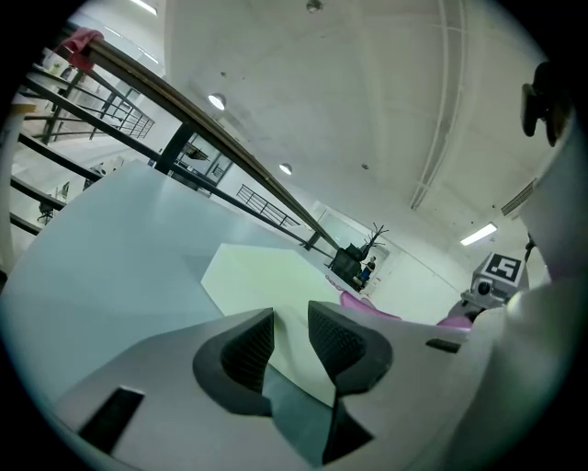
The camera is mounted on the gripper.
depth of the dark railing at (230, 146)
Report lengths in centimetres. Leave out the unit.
51.6
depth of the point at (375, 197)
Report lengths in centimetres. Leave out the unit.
395.8
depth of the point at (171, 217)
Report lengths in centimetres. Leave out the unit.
19.7
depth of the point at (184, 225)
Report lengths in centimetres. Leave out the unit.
21.1
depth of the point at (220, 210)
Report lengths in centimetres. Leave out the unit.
48.2
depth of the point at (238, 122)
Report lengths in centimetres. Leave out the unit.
430.9
